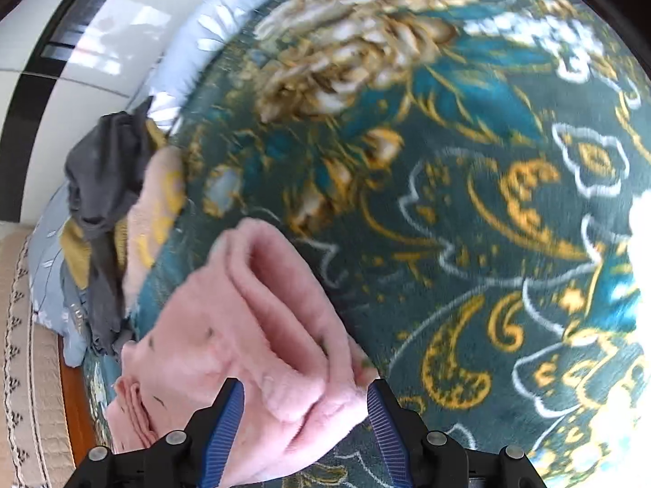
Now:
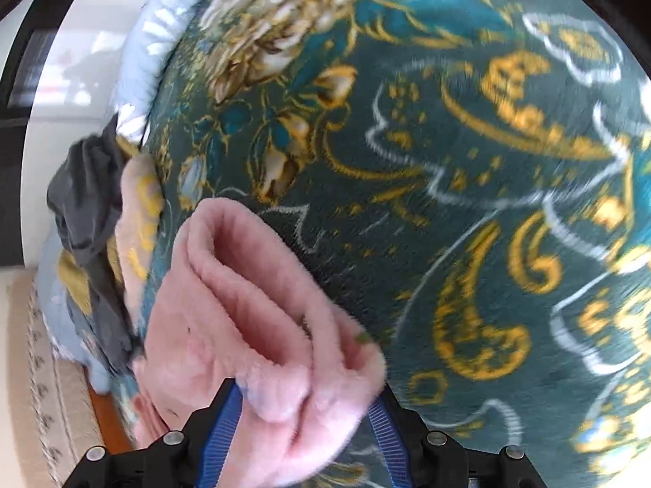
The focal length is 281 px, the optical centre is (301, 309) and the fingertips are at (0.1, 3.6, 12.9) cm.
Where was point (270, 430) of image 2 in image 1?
[280, 429]
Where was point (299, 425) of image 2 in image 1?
[303, 426]
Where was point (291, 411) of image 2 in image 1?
[301, 414]
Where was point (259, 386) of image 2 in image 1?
[284, 390]
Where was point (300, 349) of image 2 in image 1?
[320, 365]
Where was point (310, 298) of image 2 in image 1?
[331, 325]
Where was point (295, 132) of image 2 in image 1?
[337, 178]
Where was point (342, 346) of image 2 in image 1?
[352, 367]
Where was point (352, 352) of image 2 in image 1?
[358, 373]
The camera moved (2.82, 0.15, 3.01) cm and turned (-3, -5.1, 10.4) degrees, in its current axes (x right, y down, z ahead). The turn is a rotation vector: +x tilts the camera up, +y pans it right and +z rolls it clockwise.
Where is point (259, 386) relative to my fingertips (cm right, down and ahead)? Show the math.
Match in image 1: (284, 390)
Lens distortion: small
Without the rotation = (284, 390) rotated by (3, 5.1, -10.4) degrees = (322, 374)
Parallax in x = 322 - 259 = 63 px
Pixels from centre = 322 - 301 = 21 px
Depth = (focal length * move right - pixels from centre * move ahead) / parallax = (281 * 2.82 - 21 * 3.01) / 63 = (792.42 - 63.21) / 63 = 729.21 / 63 = 11.6 cm
Right of the camera = (x - centre x) * depth / focal length = (259 - 301) * 11.6 / 281 = -1.7 cm
Down from the camera = (y - centre y) * depth / focal length = (386 - 309) * 11.6 / 281 = 3.2 cm
Offset = (right, down, depth) - fingertips = (-1.7, 3.2, 11.6) - (0.1, 3.6, 12.9) = (-1.8, -0.4, -1.3) cm
Is that point where the fingertips would close? yes
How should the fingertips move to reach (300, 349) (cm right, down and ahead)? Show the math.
Match in image 1: (320, 365)
Lens distortion: small
Without the rotation = (320, 365) rotated by (3, 5.1, -10.4) degrees = (353, 344)
Parallax in x = 353 - 300 = 53 px
Pixels from centre = 353 - 301 = 52 px
Depth = (focal length * move right - pixels from centre * move ahead) / parallax = (281 * 2.82 - 52 * 3.01) / 53 = (792.42 - 156.52) / 53 = 635.9 / 53 = 12.0 cm
Right of the camera = (x - centre x) * depth / focal length = (300 - 301) * 12.0 / 281 = 0.0 cm
Down from the camera = (y - centre y) * depth / focal length = (349 - 309) * 12.0 / 281 = 1.7 cm
Offset = (right, down, depth) - fingertips = (0.0, 1.7, 12.0) - (0.1, 3.6, 12.9) = (-0.1, -1.9, -0.9) cm
Is that point where the fingertips would close? no
